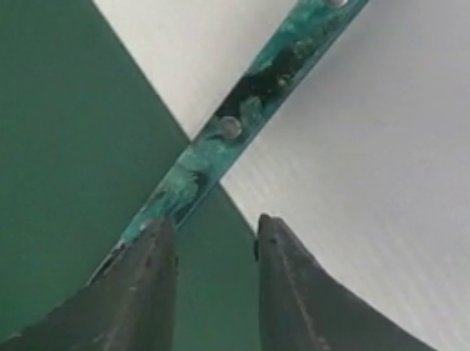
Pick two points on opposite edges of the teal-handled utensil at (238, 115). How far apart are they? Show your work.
Real size ≈ 1.2 cm
Edge pixels: (222, 102), (259, 132)
Apparent size = √((259 − 222)² + (132 − 102)²) = 48 px
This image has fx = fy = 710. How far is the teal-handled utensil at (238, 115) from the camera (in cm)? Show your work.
Distance = focal length × real size ÷ apparent size = 710 × 1.2 ÷ 48 = 17.8 cm
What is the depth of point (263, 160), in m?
0.20
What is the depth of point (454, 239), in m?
0.18
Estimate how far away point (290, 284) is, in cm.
10.4
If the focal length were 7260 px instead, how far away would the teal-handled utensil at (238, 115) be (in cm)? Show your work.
Distance = focal length × real size ÷ apparent size = 7260 × 1.2 ÷ 48 = 181.5 cm
